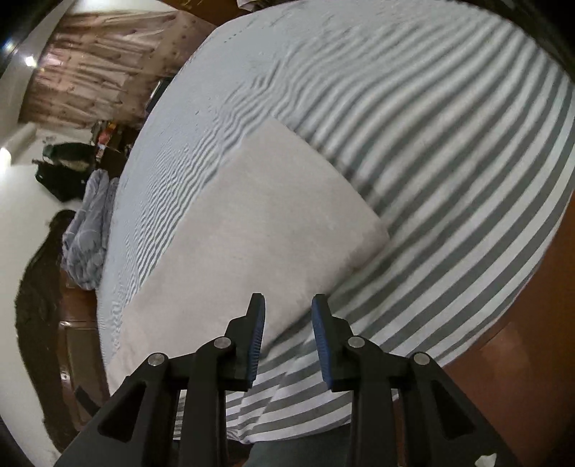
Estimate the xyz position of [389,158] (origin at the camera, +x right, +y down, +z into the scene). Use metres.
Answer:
(0.063, -0.052, 0.117)

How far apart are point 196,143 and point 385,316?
33.8cm

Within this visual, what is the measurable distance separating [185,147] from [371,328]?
1.265ft

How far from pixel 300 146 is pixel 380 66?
10.3 centimetres

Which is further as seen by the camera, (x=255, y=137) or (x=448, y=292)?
(x=255, y=137)

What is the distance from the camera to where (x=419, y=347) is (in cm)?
9.0

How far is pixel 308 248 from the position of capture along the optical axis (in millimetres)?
132

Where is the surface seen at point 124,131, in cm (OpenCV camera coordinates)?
(-240.0, -167.7, 233.4)

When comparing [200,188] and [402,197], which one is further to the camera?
[200,188]

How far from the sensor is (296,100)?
0.582ft

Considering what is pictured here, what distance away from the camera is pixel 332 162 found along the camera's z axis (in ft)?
0.466

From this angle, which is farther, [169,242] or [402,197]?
[169,242]

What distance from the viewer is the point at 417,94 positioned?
10.6cm

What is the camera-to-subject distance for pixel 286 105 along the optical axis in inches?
7.26

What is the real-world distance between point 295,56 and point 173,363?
0.307 metres

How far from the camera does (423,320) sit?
0.092 meters

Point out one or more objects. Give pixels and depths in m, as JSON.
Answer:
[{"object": "striped sheet", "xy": [449, 179], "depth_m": 0.092}, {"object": "pants", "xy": [251, 229], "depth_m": 0.165}]

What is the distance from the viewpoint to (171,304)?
9.69 inches
